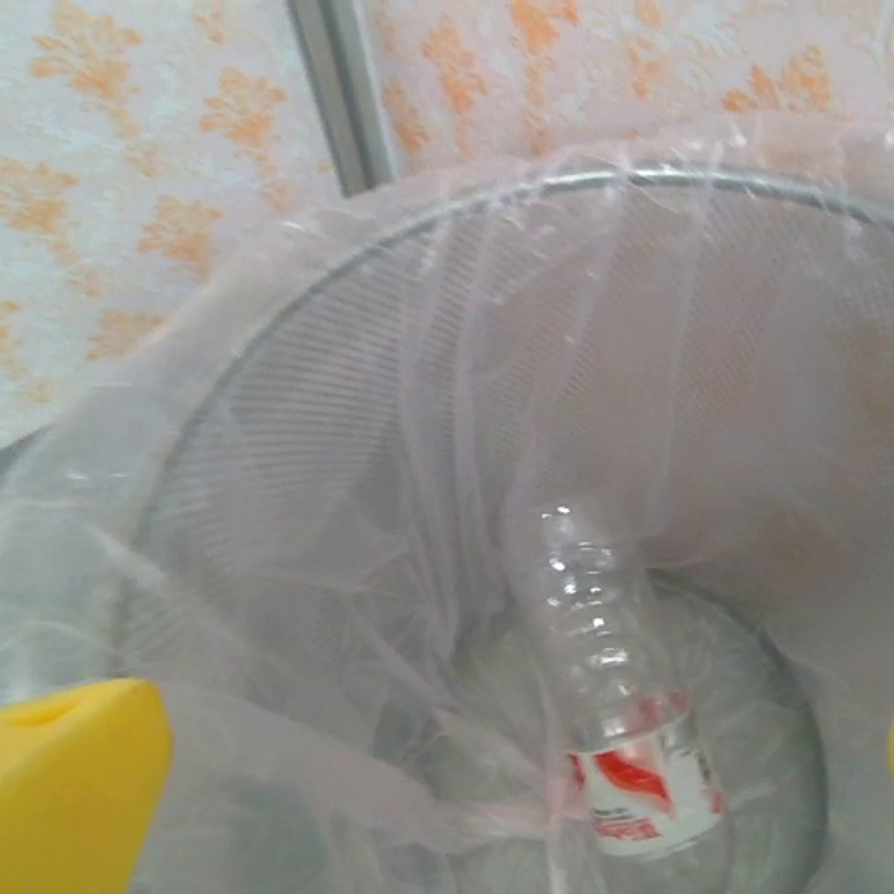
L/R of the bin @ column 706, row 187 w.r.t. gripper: right
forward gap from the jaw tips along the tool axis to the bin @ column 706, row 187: 16 cm
